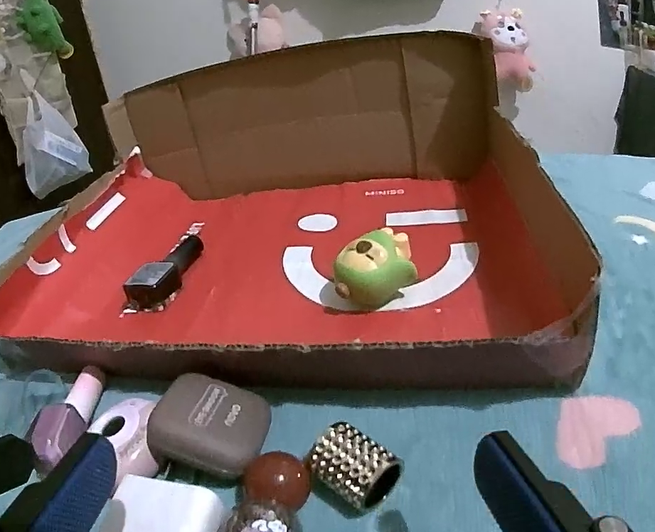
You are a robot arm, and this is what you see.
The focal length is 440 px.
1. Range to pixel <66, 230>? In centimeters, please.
32.1 centimeters.
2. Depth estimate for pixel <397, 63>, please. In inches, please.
I'd estimate 13.7 inches.
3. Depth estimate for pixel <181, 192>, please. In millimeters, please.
443 millimeters from the camera.
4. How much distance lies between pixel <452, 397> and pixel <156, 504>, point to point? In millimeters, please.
Just about 138 millimeters.
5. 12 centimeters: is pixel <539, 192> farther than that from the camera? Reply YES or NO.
YES.
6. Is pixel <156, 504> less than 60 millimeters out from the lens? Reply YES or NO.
NO.
